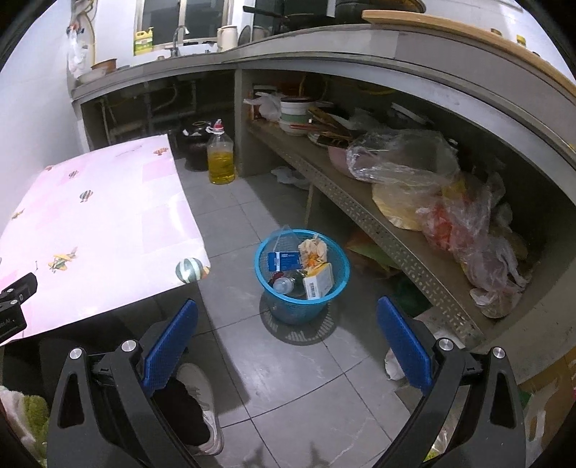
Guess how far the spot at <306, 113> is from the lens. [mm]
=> 769
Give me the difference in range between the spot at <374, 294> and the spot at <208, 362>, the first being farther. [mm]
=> 202
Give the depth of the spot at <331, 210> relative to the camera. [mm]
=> 1031
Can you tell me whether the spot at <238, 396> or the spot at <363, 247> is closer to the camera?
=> spot at <238, 396>
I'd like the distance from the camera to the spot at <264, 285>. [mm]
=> 490
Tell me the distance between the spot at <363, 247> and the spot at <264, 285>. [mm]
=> 368
